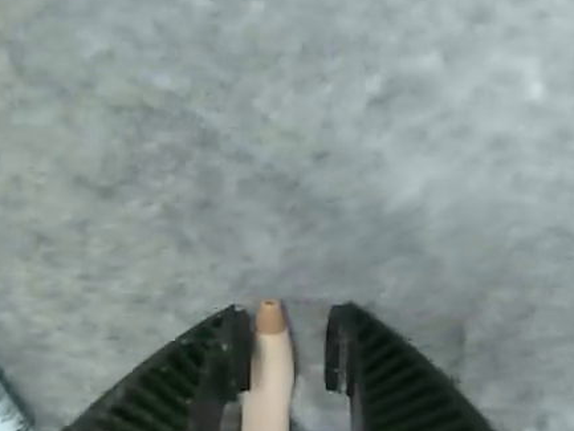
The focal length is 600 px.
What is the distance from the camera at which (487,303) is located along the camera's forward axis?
12.3 cm

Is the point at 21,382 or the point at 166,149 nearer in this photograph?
the point at 166,149

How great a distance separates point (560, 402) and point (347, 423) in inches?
1.84

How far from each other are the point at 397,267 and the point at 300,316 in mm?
23

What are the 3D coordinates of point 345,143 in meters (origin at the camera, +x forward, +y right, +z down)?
(0.113, 0.011, -0.013)

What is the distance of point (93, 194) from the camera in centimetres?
11.9

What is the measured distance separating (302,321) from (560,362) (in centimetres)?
5.6

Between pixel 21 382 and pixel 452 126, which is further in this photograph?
pixel 21 382

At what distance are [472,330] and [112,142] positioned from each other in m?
0.082

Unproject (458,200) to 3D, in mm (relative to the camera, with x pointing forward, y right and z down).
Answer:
(115, 33, -3)

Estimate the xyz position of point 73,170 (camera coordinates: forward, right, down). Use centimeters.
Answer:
(11.7, -4.1, -0.9)

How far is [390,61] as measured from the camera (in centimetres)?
10.8

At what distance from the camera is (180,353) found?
0.359 ft

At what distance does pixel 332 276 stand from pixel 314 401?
0.102 ft

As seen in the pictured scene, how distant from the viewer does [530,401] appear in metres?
0.130

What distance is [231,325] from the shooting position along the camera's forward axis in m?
0.117

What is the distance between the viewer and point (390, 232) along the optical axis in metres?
0.118

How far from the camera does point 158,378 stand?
10.3cm

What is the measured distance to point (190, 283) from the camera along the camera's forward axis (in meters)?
0.124

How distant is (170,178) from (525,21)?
0.227 ft

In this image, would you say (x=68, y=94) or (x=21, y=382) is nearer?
(x=68, y=94)
